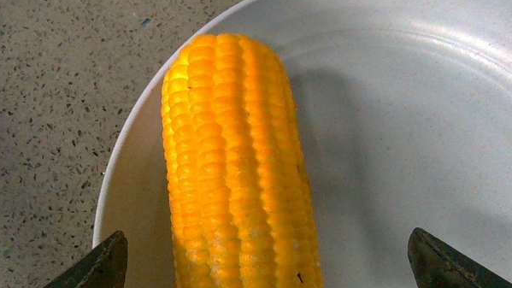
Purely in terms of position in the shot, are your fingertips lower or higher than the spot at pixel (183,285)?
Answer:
higher
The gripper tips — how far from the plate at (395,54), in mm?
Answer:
111
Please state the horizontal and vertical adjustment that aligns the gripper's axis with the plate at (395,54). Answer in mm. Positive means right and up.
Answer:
(64, 35)
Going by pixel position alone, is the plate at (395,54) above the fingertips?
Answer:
yes
